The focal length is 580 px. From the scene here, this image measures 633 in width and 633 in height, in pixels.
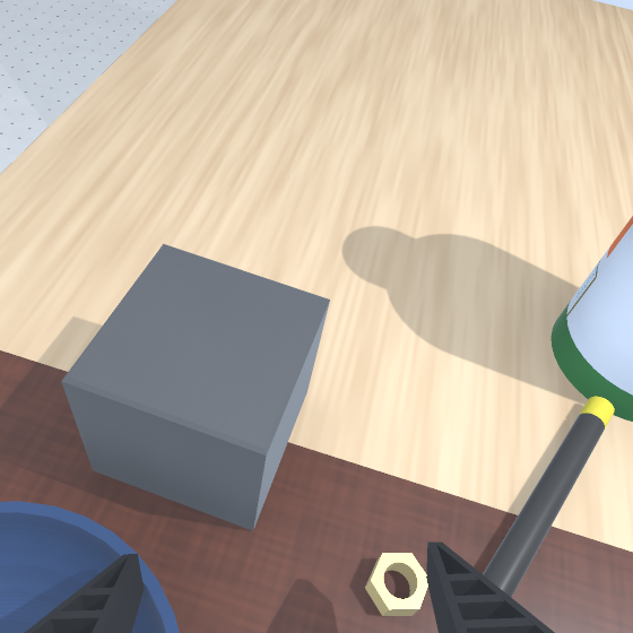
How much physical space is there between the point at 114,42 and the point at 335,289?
6.019 feet

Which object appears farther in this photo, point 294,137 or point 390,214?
point 294,137

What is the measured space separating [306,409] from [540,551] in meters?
0.093

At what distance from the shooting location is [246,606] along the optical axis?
6.76 inches

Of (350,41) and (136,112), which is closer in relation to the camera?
(136,112)

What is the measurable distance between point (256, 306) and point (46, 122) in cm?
154.6

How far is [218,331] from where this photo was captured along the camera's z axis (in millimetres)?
164

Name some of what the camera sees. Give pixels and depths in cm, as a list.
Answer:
- pen [548,496]: 19.7 cm
- cube [198,383]: 15.3 cm
- nut [413,578]: 17.9 cm

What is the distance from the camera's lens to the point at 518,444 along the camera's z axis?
22.1 centimetres

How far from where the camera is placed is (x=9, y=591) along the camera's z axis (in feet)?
0.523

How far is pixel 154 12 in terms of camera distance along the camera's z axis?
192.8 cm

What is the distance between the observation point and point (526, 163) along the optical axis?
345 millimetres

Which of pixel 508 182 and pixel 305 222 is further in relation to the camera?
pixel 508 182

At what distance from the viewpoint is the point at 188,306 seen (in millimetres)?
168

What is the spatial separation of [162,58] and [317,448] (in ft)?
0.901

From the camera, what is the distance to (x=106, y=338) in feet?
0.516

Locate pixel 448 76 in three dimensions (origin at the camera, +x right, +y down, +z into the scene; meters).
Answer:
(0.090, -0.165, 0.399)

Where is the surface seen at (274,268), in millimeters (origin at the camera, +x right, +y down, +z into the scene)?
(-19, -22, 261)
